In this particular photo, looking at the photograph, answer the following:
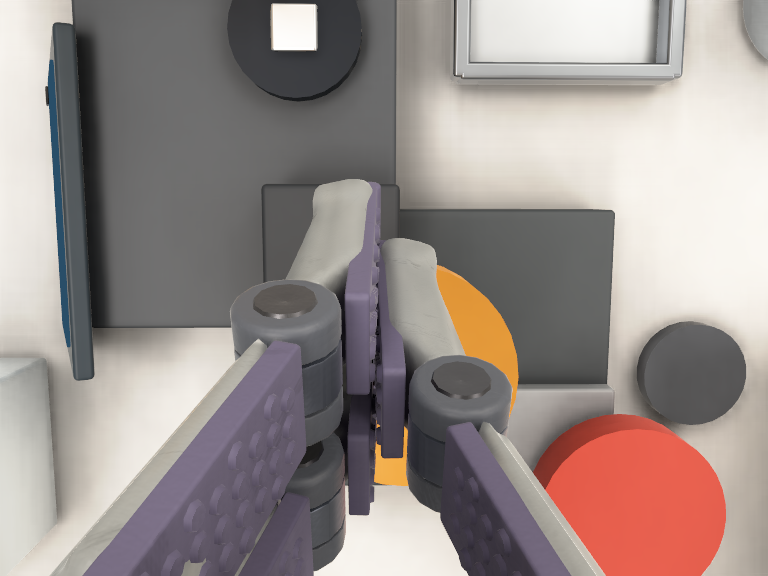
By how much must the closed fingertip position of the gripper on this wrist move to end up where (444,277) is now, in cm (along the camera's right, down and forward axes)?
(2.0, -0.8, 6.8)

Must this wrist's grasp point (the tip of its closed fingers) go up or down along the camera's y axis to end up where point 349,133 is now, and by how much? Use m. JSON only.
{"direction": "up", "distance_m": 0.068}

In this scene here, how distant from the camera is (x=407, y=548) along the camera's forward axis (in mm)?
356

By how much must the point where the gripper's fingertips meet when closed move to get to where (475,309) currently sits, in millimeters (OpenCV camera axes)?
(29, 2, 70)

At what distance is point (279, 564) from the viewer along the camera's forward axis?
87mm

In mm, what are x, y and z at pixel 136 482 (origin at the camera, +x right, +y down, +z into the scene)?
(-23, 18, 62)

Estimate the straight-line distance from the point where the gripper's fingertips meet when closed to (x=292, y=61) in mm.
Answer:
161

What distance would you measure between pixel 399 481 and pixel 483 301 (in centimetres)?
6.3

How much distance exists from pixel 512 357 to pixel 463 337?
0.02 m

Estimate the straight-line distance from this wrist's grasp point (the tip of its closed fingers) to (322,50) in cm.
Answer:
16.1

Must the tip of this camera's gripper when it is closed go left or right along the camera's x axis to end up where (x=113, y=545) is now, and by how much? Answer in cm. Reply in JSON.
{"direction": "left", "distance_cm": 2.1}

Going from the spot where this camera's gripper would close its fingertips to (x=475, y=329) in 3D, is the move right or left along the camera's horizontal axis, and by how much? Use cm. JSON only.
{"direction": "right", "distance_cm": 3.0}

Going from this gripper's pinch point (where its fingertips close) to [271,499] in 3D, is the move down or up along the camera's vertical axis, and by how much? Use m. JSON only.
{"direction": "down", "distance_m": 0.021}

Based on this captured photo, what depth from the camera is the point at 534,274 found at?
0.993 ft

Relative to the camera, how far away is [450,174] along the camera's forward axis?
0.33 metres

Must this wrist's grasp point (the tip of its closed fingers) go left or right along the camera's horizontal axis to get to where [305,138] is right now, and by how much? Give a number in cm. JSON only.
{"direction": "left", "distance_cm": 3.1}

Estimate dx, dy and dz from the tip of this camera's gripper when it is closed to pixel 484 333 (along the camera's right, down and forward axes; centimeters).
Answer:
(3.2, 0.9, 7.1)

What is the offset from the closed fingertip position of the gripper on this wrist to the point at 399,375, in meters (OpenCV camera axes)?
(0.004, 0.008, -0.032)

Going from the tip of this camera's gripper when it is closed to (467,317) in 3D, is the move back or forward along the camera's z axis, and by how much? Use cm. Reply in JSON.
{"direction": "forward", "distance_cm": 7.0}
